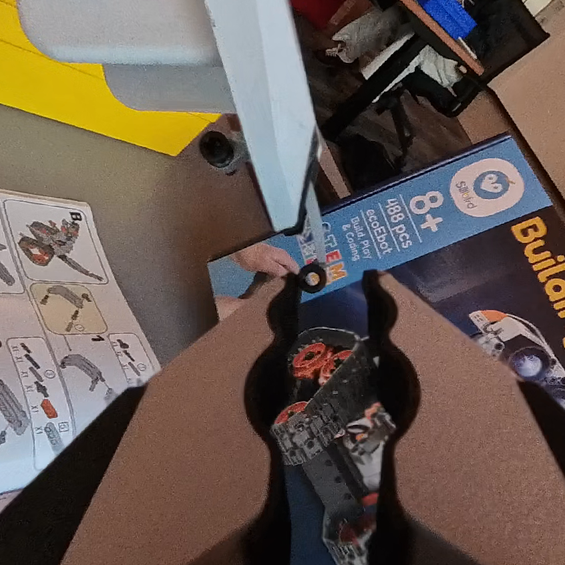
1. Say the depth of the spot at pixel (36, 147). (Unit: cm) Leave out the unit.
38.6
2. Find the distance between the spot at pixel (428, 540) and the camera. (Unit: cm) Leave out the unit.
6.5
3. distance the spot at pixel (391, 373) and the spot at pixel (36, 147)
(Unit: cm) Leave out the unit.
35.5
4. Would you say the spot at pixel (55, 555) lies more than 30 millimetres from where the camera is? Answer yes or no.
Yes.
